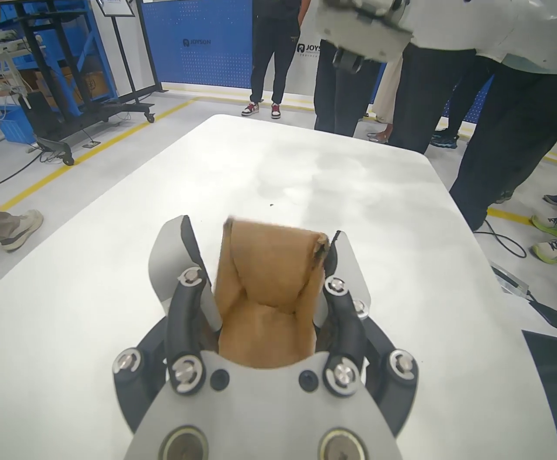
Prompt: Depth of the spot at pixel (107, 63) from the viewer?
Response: ~211.8 cm

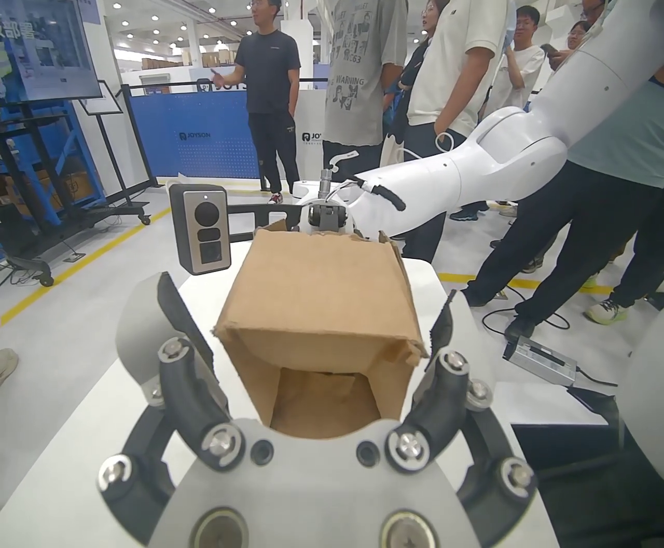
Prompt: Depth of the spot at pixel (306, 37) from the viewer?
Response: ~345.9 cm

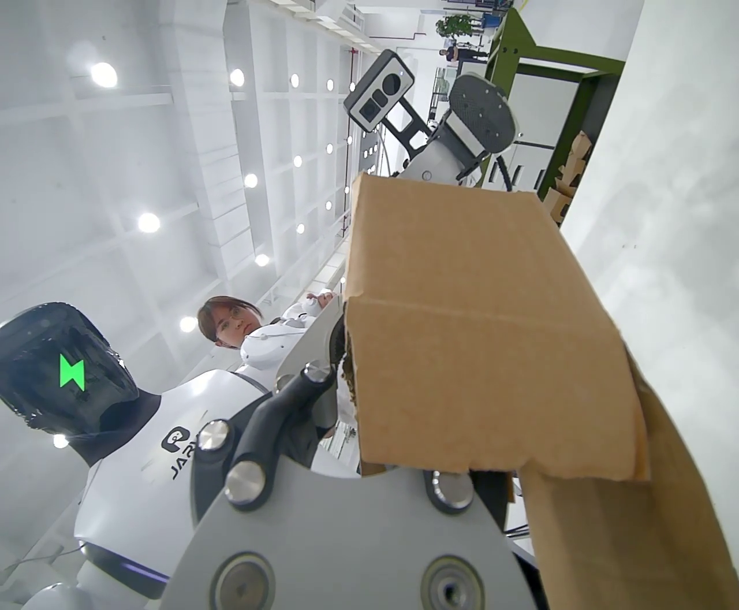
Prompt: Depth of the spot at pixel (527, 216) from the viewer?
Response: ~9.9 cm

